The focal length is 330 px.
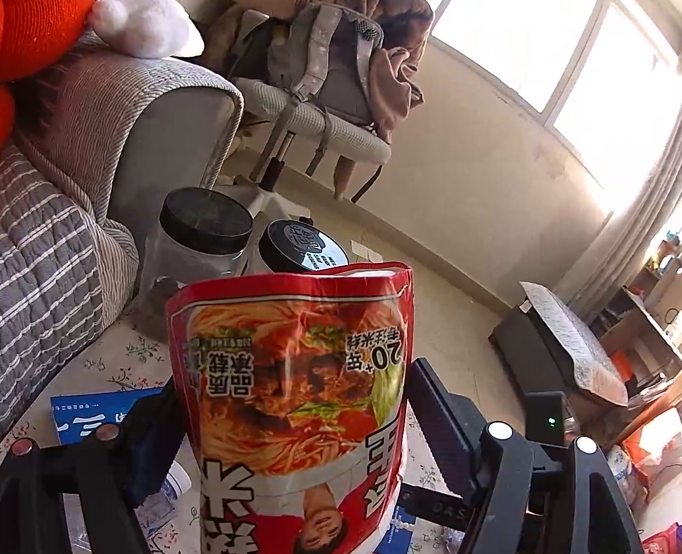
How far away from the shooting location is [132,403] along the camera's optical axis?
0.713 ft

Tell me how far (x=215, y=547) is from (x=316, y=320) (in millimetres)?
65

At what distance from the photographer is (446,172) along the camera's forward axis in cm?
161.6

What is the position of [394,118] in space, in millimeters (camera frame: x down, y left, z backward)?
(-468, -167, -894)

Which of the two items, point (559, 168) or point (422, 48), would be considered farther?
point (559, 168)

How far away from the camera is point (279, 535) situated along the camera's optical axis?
6.1 centimetres

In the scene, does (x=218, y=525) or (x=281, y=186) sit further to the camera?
(x=281, y=186)

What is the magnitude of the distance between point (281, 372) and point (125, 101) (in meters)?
0.261

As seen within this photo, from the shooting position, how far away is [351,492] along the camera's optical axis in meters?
0.072

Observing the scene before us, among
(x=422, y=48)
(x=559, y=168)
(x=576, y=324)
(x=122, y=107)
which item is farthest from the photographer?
(x=559, y=168)

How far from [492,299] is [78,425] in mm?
2045

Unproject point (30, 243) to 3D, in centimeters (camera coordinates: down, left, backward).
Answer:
(-2.8, 24.3, -17.3)

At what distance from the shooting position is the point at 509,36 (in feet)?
4.017

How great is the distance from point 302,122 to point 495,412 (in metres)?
1.150

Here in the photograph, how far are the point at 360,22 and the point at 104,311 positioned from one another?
990mm

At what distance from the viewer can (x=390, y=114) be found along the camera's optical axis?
2.902 ft

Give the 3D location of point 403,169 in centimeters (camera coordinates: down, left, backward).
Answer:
(-56.0, -33.4, -164.8)

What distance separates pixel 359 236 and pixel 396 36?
0.975 meters

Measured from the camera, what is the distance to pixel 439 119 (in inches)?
58.90

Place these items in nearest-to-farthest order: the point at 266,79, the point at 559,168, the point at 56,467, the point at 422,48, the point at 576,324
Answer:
1. the point at 56,467
2. the point at 266,79
3. the point at 422,48
4. the point at 576,324
5. the point at 559,168

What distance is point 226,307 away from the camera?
0.072 metres

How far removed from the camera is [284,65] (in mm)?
795
